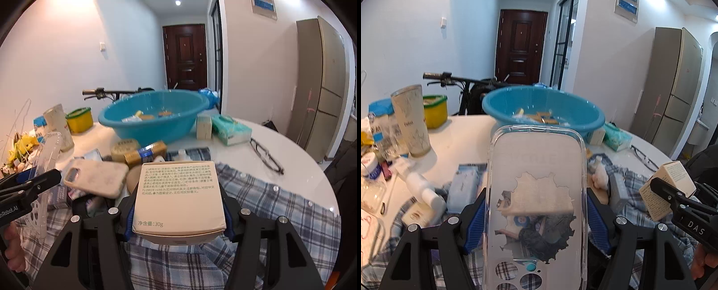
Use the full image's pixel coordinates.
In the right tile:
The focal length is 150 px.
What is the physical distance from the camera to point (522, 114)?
0.425 m

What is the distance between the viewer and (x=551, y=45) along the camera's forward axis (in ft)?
9.184

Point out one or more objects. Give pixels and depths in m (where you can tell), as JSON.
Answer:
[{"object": "box", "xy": [675, 177]}, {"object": "clear phone case", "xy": [534, 180]}, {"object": "blue basin", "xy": [544, 108], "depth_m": 0.555}, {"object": "tall tube", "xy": [412, 120], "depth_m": 0.244}, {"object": "yellow tub", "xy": [435, 108], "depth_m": 0.378}]

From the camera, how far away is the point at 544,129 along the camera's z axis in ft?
0.426

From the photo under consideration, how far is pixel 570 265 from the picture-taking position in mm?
80

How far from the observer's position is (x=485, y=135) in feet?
1.342

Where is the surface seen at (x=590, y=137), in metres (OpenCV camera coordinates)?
(0.151, -0.022, 0.433)

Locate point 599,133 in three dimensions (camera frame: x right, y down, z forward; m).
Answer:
(0.174, -0.035, 0.421)

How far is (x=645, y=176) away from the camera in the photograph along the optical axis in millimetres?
345

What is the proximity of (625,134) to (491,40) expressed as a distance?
331.9cm

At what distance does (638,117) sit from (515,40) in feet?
10.946

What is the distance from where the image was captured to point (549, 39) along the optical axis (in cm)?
289.1

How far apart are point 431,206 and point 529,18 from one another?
4242 mm

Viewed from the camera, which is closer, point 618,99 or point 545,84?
point 618,99

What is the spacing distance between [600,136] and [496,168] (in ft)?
1.258

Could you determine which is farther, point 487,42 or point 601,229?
point 487,42

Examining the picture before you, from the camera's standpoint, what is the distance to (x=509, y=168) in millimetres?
111

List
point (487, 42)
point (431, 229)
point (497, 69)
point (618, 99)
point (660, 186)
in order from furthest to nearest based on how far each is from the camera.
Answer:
point (497, 69) > point (487, 42) > point (618, 99) > point (660, 186) > point (431, 229)
